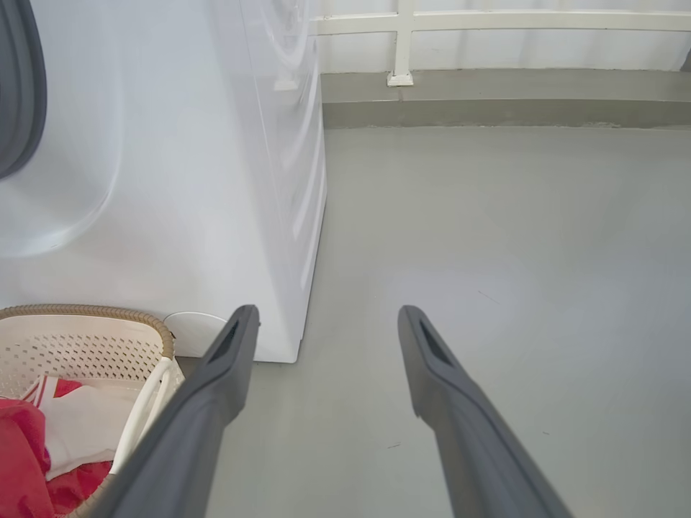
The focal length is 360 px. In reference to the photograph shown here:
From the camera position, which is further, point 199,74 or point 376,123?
point 376,123

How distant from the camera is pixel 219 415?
0.071 metres

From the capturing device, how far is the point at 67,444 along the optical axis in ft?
1.114

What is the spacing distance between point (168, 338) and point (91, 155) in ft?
0.604

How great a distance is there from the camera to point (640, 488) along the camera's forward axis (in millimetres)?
362

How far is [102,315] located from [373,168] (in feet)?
1.964

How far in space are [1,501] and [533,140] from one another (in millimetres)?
1060

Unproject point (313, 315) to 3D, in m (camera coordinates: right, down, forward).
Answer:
(-0.048, 0.082, 0.516)

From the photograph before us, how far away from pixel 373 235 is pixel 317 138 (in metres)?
0.198

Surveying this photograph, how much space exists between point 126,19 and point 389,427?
16.86 inches

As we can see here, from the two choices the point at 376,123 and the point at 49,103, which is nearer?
the point at 49,103

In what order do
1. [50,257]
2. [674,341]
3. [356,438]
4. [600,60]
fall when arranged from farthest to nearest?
[600,60]
[674,341]
[356,438]
[50,257]

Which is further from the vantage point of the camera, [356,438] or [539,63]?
[539,63]

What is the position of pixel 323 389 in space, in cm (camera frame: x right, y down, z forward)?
(-2.8, 16.1, 43.8)

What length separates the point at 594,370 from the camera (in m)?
0.453

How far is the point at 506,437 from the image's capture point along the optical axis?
6.4cm

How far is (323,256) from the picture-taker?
599 millimetres

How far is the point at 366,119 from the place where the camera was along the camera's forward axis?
91.2 cm

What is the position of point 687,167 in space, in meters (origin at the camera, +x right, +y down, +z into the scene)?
(0.713, -0.190, 0.765)

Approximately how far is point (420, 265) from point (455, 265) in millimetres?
54

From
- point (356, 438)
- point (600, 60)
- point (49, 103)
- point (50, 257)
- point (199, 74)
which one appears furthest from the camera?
point (600, 60)

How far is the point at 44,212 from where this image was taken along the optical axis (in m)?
0.299

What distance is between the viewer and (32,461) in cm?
29.5
